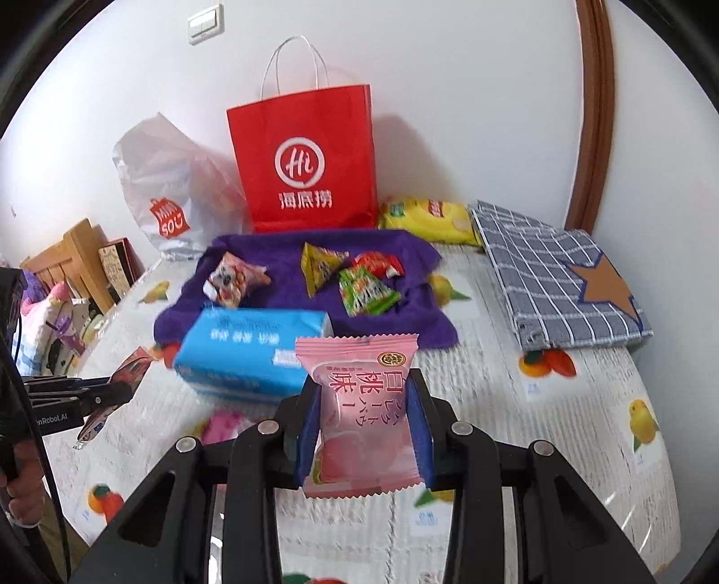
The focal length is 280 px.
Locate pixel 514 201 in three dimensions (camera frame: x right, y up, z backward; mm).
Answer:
(321, 224, -504)

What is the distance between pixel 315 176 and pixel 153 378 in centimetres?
37.5

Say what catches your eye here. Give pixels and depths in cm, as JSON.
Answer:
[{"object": "pink peach snack", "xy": [362, 413], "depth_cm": 10.2}, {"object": "blue tissue pack", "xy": [250, 355], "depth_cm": 22.9}]

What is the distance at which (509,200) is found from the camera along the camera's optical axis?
19.87 inches

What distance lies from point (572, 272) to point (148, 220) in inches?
31.91

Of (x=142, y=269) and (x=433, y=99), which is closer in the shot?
(x=433, y=99)

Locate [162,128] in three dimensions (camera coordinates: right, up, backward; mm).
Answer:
(-355, 309, -309)

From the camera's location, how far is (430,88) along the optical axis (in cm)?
38.0

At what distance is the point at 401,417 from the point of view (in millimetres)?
103

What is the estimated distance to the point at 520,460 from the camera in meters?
0.063

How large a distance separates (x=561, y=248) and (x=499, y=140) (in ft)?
0.791

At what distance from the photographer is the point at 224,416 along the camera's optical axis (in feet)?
0.793

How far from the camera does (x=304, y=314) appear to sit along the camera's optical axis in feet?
0.868

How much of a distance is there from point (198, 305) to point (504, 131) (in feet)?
2.023

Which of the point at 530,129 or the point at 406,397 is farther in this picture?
the point at 530,129

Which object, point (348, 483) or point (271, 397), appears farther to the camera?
point (271, 397)

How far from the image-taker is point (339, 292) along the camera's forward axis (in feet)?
1.217

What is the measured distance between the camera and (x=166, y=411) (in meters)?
0.240
